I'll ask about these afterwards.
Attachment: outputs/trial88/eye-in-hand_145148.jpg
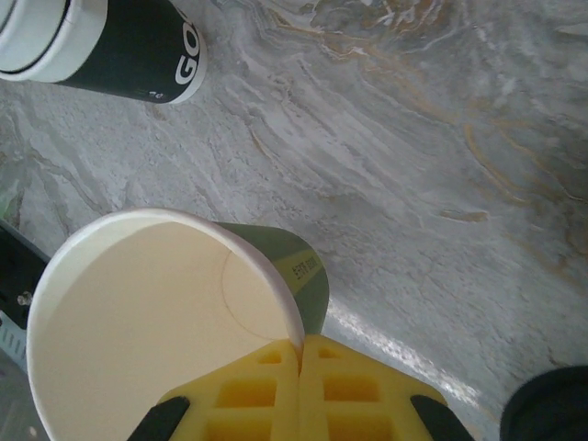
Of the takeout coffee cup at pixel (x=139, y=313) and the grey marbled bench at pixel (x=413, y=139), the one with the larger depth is the grey marbled bench.
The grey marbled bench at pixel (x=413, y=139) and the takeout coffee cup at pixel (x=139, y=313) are 6.6 inches apart.
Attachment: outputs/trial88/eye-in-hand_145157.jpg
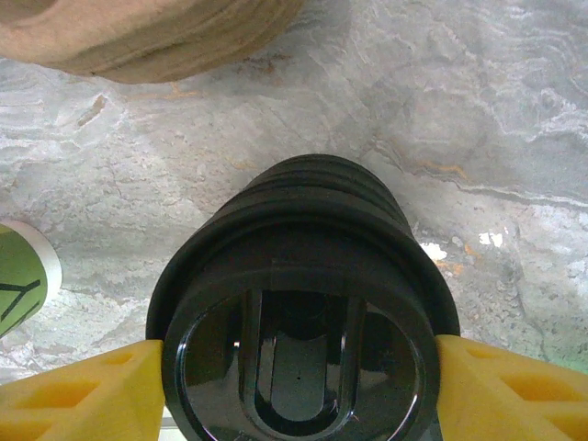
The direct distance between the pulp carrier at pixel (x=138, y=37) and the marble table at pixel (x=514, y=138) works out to 6.0 inches.
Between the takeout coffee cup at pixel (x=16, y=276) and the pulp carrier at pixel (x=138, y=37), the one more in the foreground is the pulp carrier.
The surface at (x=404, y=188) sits 6.8 inches from the camera.
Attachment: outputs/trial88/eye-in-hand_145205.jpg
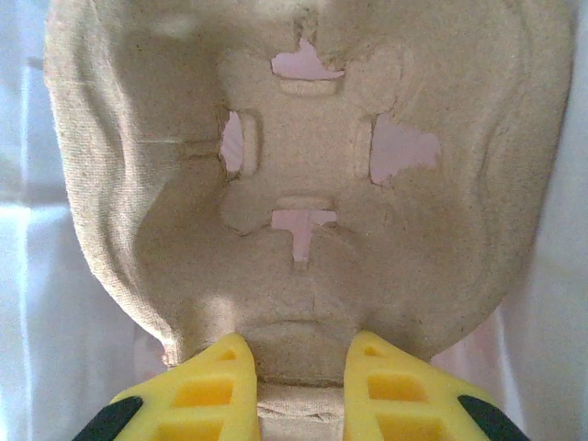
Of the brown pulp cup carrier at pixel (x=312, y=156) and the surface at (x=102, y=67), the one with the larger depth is the brown pulp cup carrier at pixel (x=312, y=156).
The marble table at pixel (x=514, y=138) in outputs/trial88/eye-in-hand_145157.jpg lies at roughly 6.2 inches from the camera.
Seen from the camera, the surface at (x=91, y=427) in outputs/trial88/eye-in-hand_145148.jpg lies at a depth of 4.6 inches.
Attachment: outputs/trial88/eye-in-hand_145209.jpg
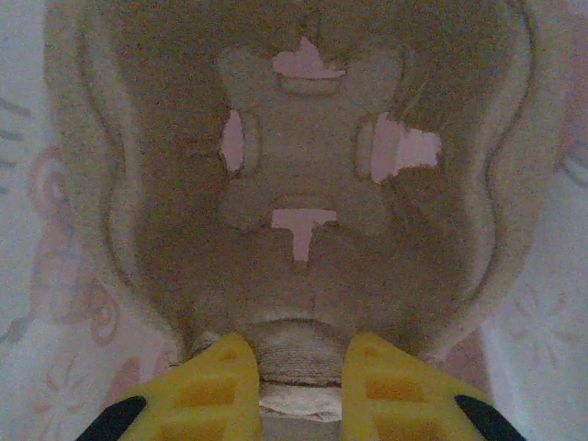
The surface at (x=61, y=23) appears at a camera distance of 2.7 inches.
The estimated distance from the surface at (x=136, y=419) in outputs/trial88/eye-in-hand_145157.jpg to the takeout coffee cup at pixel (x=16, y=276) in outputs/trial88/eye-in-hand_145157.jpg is 7.0 inches.
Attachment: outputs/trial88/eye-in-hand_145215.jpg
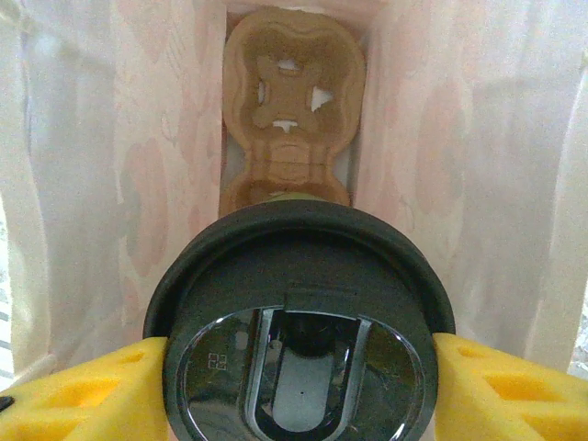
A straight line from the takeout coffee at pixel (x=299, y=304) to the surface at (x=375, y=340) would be 0.8 inches long.
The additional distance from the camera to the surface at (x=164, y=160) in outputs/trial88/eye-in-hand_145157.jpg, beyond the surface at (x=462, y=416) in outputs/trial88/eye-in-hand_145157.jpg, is 4.7 inches.
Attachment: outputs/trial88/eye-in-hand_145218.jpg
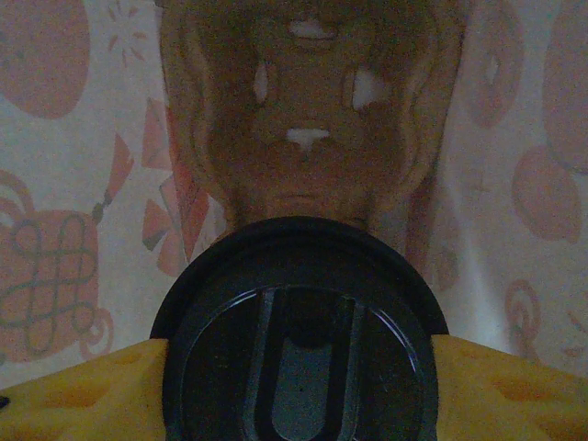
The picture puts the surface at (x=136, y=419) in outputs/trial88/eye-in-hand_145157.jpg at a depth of 3.0 inches.
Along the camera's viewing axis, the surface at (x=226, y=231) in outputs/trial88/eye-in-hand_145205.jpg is 4.0 inches out.
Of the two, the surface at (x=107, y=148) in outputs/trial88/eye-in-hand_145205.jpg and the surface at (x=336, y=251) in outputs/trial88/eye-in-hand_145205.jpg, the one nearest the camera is the surface at (x=107, y=148) in outputs/trial88/eye-in-hand_145205.jpg.
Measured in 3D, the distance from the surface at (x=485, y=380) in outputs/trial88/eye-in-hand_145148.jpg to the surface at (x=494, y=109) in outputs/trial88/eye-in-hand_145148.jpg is 5.9 inches.
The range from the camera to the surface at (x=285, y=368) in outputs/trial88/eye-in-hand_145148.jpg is 2.9 inches.
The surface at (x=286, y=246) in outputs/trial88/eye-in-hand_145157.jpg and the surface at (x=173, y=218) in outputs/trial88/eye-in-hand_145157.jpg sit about 5.5 inches from each other.
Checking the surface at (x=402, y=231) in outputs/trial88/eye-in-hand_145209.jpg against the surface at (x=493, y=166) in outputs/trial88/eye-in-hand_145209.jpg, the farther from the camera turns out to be the surface at (x=402, y=231) in outputs/trial88/eye-in-hand_145209.jpg.
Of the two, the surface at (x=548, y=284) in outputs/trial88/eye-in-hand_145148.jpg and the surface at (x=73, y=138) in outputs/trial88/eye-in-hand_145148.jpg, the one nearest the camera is the surface at (x=548, y=284) in outputs/trial88/eye-in-hand_145148.jpg.
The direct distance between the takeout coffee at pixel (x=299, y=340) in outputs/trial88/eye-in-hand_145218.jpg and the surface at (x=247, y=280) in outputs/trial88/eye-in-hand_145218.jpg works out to 0.7 inches.
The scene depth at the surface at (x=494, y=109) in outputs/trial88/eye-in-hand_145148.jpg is 7.5 inches.
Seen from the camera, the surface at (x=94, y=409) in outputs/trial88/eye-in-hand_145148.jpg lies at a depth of 4.7 inches.
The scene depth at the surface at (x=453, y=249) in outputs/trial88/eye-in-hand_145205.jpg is 3.5 inches.
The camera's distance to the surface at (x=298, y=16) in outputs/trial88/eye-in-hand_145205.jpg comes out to 3.0 inches.
